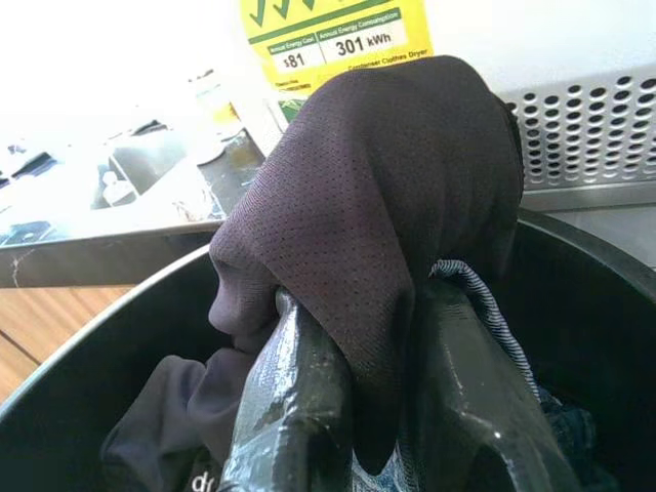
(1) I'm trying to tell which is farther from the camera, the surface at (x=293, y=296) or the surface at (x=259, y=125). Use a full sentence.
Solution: Between the surface at (x=293, y=296) and the surface at (x=259, y=125), the more distant from the lens is the surface at (x=259, y=125).
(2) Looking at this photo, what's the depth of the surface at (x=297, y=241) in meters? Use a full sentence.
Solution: From where the picture was taken, the surface at (x=297, y=241) is about 0.066 m away.
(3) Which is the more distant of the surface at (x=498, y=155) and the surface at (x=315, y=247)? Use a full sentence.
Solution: Comparing the surface at (x=498, y=155) with the surface at (x=315, y=247), the object at greater depth is the surface at (x=498, y=155).
